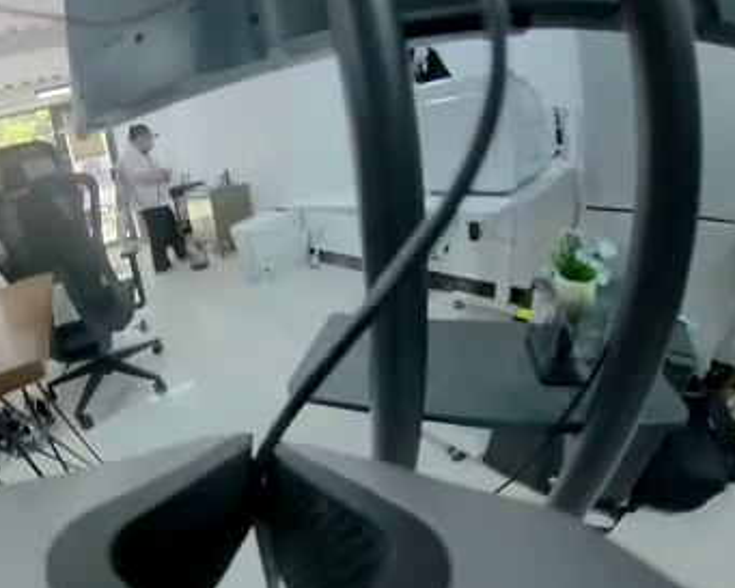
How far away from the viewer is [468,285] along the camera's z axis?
202.1cm

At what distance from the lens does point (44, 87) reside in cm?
227.2

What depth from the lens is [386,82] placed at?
0.640 ft

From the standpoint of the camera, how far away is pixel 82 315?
2.831 feet

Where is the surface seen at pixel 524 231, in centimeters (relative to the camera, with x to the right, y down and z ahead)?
(79.6, -29.5, 164.7)

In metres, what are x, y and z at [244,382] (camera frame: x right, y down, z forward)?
(-0.533, 0.411, 1.373)

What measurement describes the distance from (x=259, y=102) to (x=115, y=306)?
94.09 inches

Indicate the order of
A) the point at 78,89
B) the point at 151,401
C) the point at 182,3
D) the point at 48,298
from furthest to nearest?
the point at 151,401, the point at 48,298, the point at 78,89, the point at 182,3

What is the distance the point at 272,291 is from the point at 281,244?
46.1 cm

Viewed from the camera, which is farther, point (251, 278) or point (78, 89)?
point (251, 278)

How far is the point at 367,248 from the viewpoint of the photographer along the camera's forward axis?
0.25 m

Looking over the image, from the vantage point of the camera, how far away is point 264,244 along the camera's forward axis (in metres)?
2.41

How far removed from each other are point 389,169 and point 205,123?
3.97 metres

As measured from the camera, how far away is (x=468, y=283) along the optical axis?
2017 mm

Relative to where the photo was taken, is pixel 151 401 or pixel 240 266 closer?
pixel 151 401

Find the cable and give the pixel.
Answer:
[432,227]

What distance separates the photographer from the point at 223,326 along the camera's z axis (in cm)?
183.8

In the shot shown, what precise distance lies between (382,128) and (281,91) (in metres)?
2.76
